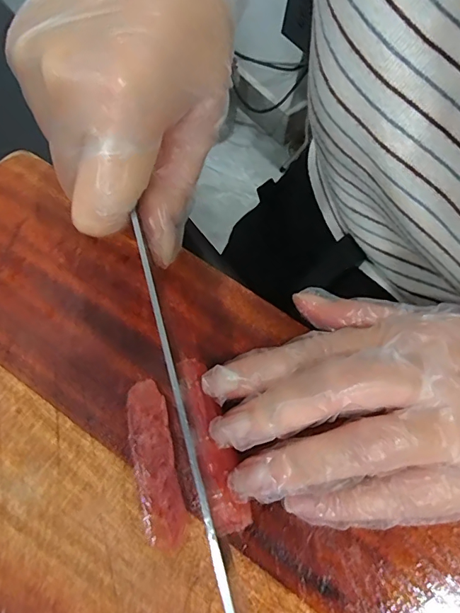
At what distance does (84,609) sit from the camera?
0.507 feet

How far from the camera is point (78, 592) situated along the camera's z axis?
15.7 cm

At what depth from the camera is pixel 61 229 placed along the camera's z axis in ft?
0.722

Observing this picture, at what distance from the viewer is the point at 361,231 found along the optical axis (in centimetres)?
28.5

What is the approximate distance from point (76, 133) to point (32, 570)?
153 mm

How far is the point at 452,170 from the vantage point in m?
0.205

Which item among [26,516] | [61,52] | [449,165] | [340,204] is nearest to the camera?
[61,52]

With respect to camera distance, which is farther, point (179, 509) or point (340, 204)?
point (340, 204)

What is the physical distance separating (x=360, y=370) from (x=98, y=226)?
0.101 m

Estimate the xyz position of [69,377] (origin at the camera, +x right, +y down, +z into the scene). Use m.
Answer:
(-0.068, 0.030, 0.189)

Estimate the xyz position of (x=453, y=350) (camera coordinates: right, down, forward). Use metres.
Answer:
(0.083, 0.016, 0.165)

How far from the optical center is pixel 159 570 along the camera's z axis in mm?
161

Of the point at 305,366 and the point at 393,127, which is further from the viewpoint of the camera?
the point at 393,127

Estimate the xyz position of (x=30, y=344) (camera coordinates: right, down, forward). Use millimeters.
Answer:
(-86, 16, 193)

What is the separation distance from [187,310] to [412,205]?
12.5cm

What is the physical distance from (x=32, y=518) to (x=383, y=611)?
0.133 m

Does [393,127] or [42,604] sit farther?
[393,127]

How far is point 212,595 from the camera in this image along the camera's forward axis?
158mm

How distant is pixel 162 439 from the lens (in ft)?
0.575

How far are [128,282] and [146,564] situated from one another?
0.118 m

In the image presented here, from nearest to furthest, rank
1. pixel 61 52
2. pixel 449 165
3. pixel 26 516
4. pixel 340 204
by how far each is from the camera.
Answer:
pixel 61 52, pixel 26 516, pixel 449 165, pixel 340 204

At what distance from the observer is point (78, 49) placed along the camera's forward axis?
0.143 meters

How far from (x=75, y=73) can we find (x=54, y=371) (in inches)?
4.53
